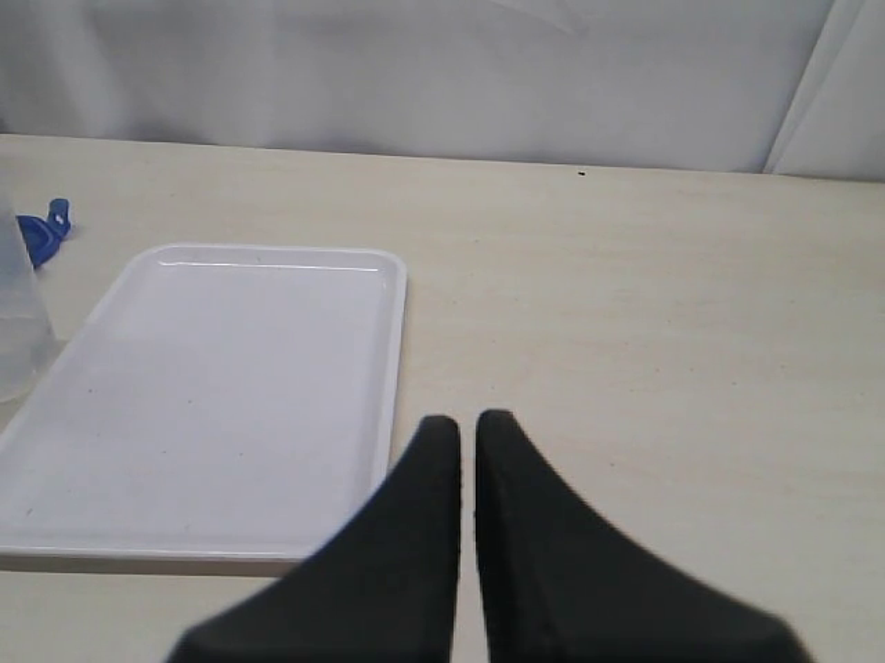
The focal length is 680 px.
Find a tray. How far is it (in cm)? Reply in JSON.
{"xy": [210, 421], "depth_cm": 38.5}
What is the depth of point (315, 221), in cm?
58.5
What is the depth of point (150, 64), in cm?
67.8
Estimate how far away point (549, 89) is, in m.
0.645
